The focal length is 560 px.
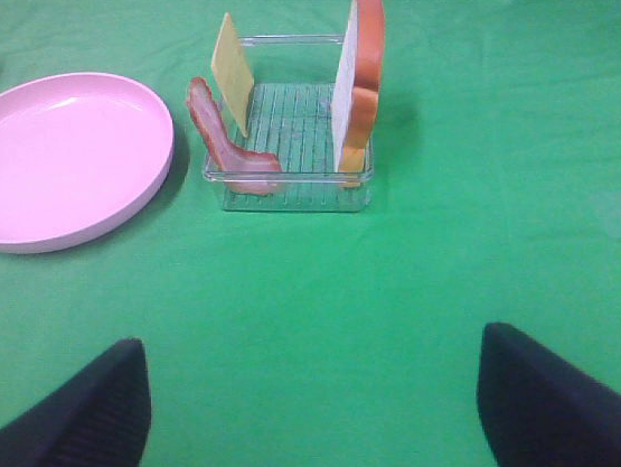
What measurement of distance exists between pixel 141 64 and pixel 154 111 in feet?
0.383

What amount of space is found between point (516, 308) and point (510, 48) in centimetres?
32.0

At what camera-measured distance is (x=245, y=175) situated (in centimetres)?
44.1

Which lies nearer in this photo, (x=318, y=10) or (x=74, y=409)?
(x=74, y=409)

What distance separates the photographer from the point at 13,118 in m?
0.532

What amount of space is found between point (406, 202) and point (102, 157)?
27.2cm

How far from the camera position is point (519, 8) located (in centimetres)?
63.9

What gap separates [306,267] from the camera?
42.6 cm

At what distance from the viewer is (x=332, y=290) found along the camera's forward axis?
0.412 meters

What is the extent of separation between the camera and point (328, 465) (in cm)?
33.6

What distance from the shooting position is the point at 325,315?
1.310ft

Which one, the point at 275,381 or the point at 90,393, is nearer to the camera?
the point at 90,393

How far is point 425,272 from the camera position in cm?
41.8

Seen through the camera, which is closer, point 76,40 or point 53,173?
point 53,173

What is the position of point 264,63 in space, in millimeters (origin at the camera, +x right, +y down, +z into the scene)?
(-49, -181, 594)

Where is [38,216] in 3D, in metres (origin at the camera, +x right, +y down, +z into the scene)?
(-0.223, -0.014, 0.460)

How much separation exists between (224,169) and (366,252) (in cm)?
13.2

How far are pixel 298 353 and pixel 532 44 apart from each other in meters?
0.428

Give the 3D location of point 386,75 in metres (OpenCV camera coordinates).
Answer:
(0.078, -0.161, 0.572)

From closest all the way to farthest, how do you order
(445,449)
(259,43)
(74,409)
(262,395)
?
(74,409), (445,449), (262,395), (259,43)

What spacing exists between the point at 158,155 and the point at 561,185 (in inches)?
13.56

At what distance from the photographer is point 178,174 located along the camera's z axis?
0.493 metres

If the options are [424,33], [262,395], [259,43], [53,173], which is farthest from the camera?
[424,33]
